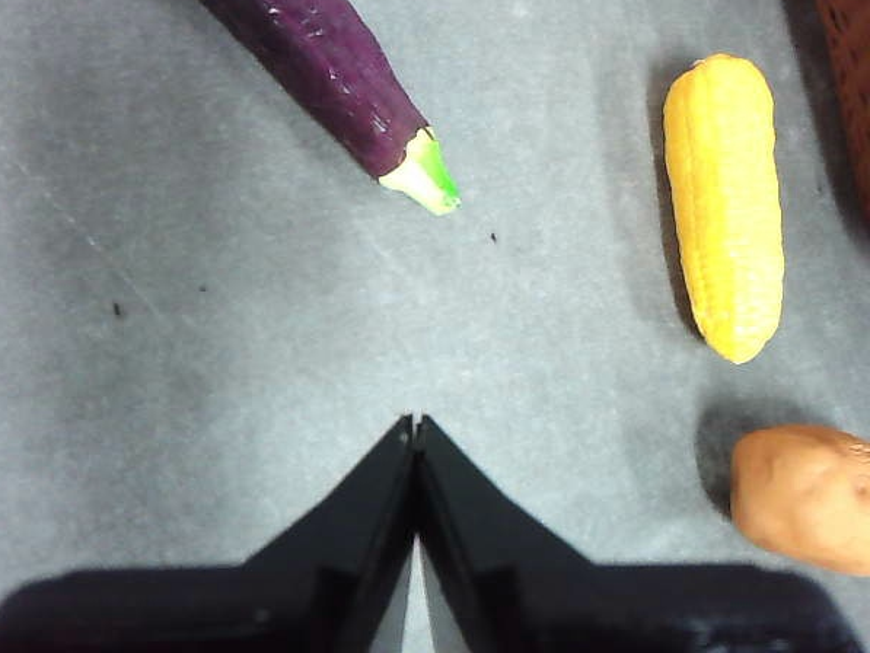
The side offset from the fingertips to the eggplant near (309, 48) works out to 3.7 centimetres left.
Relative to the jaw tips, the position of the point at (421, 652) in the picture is lower.
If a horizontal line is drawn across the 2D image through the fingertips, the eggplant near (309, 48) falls above it.
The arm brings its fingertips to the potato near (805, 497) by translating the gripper 15.0 centimetres right, 8.7 centimetres down and 9.8 centimetres forward.
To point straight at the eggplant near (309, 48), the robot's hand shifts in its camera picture up.
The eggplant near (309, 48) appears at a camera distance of 23.1 centimetres.
